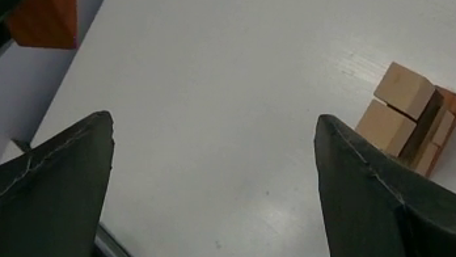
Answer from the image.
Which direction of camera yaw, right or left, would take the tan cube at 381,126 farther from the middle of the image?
left

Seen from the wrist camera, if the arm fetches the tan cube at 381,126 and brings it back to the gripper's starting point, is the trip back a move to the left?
yes

